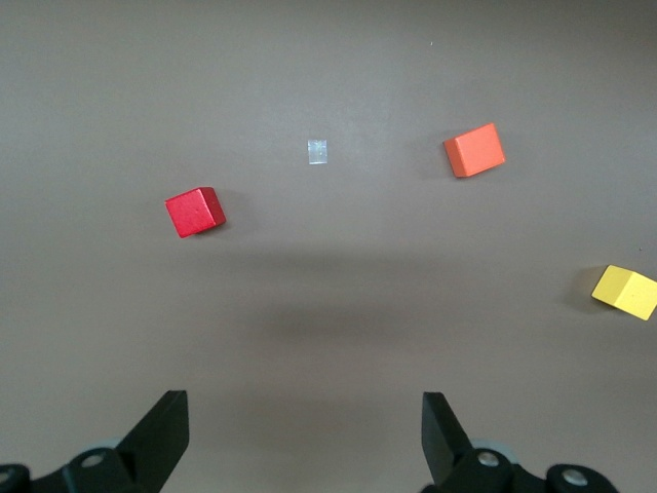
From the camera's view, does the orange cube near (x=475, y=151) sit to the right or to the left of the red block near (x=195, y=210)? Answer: Right.
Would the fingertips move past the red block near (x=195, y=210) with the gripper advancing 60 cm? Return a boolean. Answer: True
